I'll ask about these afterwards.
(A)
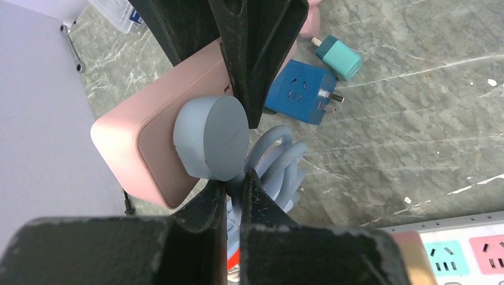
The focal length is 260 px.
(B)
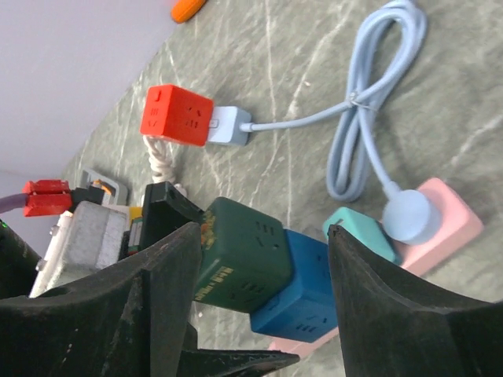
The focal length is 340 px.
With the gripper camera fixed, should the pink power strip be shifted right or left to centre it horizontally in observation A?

right

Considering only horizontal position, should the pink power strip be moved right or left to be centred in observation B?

left

